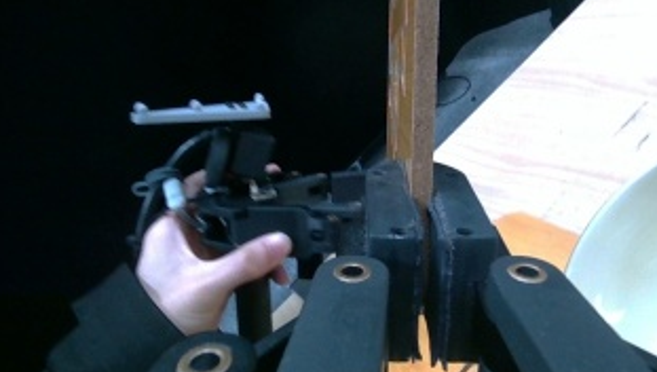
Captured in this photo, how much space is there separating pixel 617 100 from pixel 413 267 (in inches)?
13.44

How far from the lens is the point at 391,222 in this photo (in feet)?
0.278

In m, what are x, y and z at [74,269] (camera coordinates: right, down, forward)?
(-0.595, 0.196, 1.143)

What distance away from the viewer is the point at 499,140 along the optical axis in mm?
385

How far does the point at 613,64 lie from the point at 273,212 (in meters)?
0.317

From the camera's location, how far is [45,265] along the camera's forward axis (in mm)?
1116

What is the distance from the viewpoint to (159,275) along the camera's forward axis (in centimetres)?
27.8

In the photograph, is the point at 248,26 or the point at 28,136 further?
the point at 248,26

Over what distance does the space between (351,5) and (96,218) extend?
85.4 cm

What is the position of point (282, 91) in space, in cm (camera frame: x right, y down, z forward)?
(-12.3, -25.6, 125.2)

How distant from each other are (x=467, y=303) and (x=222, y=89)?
3.836 feet

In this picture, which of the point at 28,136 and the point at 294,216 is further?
the point at 28,136

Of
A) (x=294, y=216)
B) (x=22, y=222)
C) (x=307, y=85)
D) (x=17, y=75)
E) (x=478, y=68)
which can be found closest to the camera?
(x=294, y=216)

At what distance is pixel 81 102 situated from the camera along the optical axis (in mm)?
1054

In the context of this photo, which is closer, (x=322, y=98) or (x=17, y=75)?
(x=17, y=75)

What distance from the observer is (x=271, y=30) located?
119.2 cm

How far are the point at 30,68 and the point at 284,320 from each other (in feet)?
3.019

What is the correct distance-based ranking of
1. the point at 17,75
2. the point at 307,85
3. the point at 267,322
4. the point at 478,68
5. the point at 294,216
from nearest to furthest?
the point at 294,216
the point at 267,322
the point at 17,75
the point at 307,85
the point at 478,68

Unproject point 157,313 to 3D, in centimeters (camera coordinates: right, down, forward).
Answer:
(-9.6, 7.2, 27.0)

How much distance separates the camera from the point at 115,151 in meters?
1.110

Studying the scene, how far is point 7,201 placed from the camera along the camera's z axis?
1053 mm

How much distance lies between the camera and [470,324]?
8.0cm

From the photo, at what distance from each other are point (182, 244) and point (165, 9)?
3.116 feet
